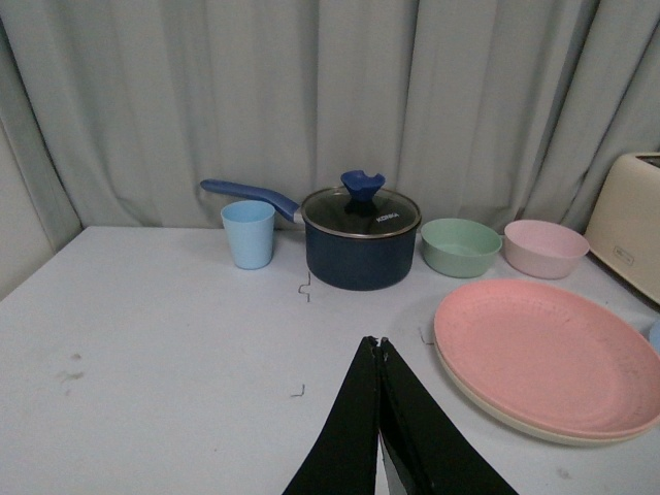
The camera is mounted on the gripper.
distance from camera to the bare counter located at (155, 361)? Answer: About 45.1 cm.
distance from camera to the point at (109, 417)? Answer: About 38.9 cm.
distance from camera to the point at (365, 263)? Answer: About 54.0 cm.
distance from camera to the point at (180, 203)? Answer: About 67.4 cm.
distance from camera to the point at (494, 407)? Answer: About 36.6 cm.
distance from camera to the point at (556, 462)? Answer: About 35.1 cm.
